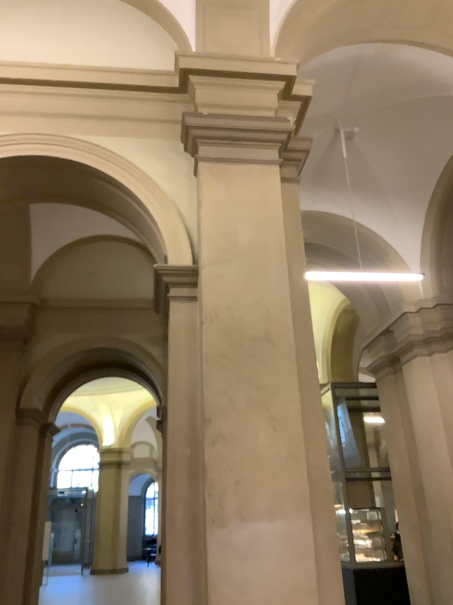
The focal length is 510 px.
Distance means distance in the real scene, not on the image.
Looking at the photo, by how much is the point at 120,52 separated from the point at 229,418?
2.91 metres

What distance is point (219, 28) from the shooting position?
3.78 meters

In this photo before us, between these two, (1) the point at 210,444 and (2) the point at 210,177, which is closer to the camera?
(1) the point at 210,444

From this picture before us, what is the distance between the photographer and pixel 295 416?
110 inches

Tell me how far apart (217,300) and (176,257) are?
1.48 feet

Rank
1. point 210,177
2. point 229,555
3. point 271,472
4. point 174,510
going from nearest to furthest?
point 229,555, point 271,472, point 174,510, point 210,177

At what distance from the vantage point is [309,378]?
9.96ft

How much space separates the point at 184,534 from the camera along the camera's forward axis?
2.67 meters

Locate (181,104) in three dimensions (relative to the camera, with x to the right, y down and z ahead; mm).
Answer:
(-317, -1390, 3678)

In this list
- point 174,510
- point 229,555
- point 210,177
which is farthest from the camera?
point 210,177

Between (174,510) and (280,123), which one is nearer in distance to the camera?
(174,510)

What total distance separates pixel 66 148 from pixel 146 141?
0.55m

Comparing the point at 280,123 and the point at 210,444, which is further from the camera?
the point at 280,123

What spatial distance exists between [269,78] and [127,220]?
144 cm

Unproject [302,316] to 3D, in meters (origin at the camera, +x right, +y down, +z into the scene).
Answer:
(0.47, 0.13, 3.14)

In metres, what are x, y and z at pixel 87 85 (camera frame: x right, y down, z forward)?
(-0.98, -1.49, 3.59)

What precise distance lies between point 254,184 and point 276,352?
1.15 m

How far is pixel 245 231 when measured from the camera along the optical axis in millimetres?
3176

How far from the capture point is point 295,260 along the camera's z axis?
322cm

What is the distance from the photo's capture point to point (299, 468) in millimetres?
2664

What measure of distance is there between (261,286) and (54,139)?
5.91ft

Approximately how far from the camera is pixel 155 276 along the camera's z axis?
3.23 m

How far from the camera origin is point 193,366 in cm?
290
